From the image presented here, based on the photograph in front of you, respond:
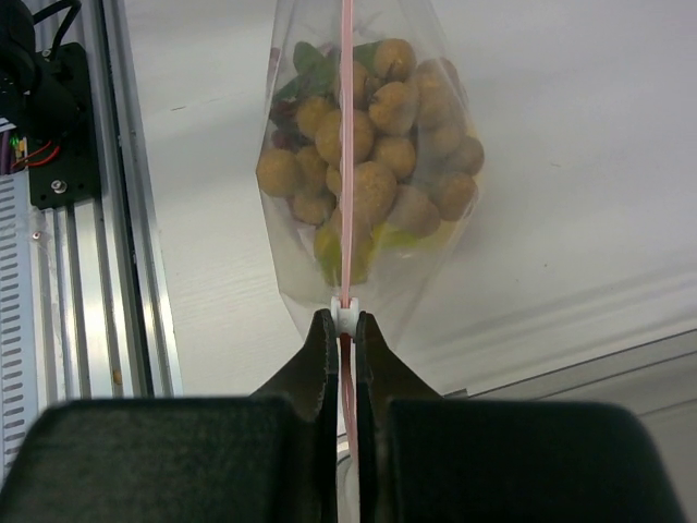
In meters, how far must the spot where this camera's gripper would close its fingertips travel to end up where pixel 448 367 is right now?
0.243

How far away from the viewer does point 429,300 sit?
0.384 m

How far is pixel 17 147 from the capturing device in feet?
1.503

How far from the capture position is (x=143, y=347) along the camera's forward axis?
0.393 m

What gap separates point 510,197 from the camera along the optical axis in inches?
15.94

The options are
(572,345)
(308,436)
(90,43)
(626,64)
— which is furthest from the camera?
(90,43)

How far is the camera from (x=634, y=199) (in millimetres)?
396

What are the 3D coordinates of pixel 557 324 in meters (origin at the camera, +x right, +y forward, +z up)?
(0.178, 0.371, -0.051)

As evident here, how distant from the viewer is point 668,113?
0.417 m

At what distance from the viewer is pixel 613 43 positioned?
0.444m

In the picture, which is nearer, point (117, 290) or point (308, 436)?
point (308, 436)

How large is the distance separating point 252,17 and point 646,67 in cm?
42.9

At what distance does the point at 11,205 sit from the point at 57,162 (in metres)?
0.066

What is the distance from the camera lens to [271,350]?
1.253 feet

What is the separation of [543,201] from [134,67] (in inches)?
18.40

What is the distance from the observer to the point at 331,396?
0.081 metres

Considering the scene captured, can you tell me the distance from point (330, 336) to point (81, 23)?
1.916ft

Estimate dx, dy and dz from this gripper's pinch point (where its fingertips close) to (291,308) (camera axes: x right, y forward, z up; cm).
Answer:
(-5.4, 23.6, -1.9)

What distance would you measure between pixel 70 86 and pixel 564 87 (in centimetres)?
53.3

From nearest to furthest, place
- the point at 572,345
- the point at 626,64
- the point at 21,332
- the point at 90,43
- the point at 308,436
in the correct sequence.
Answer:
1. the point at 308,436
2. the point at 572,345
3. the point at 21,332
4. the point at 626,64
5. the point at 90,43

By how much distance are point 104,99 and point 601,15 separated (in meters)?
0.552

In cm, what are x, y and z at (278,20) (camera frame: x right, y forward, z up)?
(-8.3, 46.9, 27.3)

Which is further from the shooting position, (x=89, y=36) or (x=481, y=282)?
(x=89, y=36)

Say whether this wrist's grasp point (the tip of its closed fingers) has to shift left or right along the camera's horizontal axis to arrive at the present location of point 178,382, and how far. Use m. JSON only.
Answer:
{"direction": "left", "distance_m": 0.155}

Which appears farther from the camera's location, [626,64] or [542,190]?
[626,64]

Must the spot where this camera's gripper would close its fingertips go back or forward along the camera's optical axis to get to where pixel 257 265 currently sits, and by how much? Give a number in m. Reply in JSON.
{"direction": "forward", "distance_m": 0.255}

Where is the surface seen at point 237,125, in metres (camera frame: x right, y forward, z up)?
(-0.121, 0.448, 0.148)
